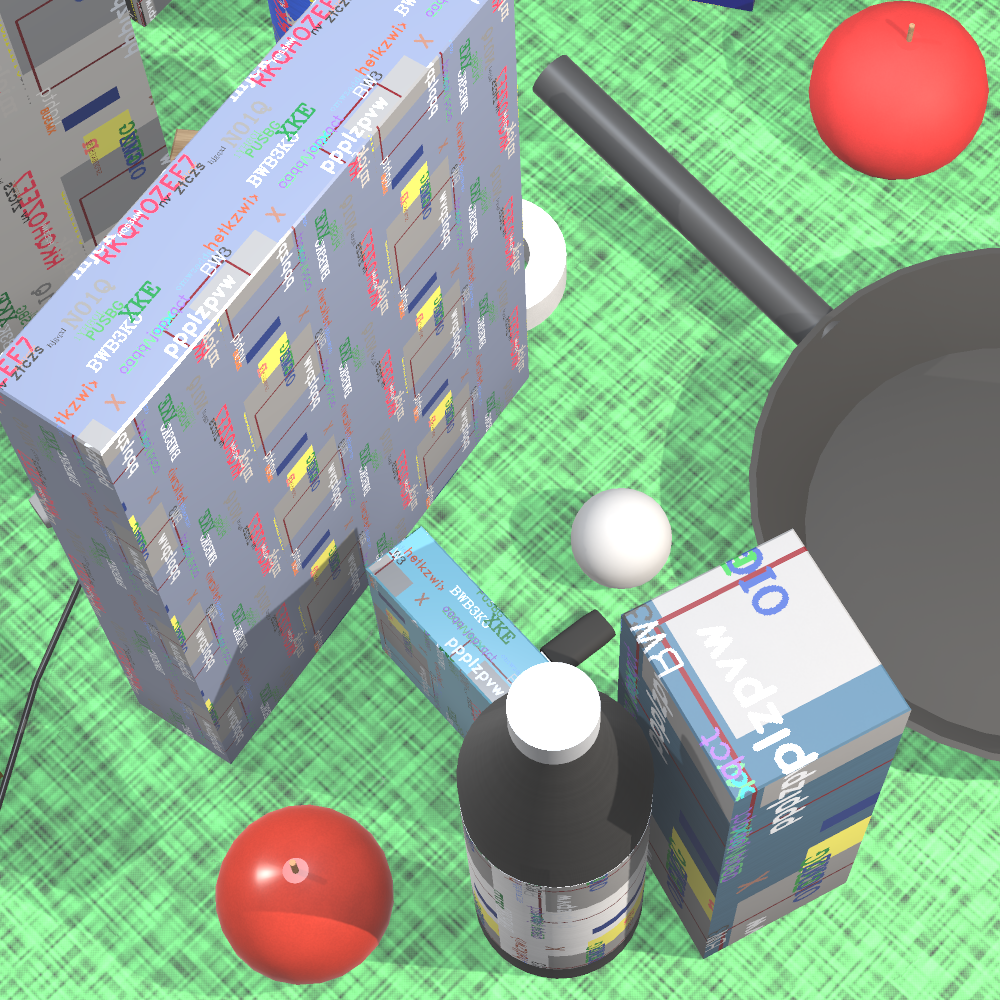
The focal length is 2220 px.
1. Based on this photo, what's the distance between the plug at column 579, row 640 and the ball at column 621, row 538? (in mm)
Approximately 49 millimeters
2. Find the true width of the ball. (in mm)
Approximately 42 millimeters
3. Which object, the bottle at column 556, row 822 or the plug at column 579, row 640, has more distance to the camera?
The plug
